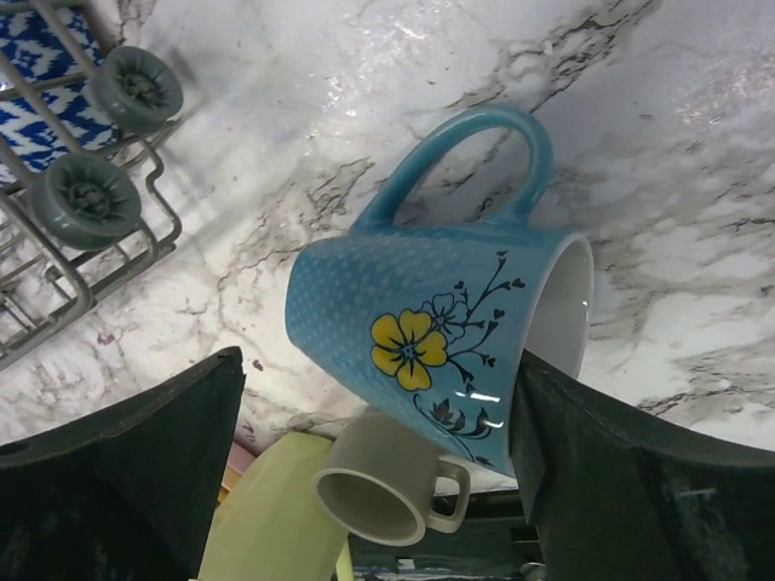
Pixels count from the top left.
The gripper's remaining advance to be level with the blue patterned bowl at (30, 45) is 120 millimetres.
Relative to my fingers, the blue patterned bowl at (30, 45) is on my left.
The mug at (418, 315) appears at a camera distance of 130 millimetres.
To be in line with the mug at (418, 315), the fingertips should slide 13 millimetres to the right.
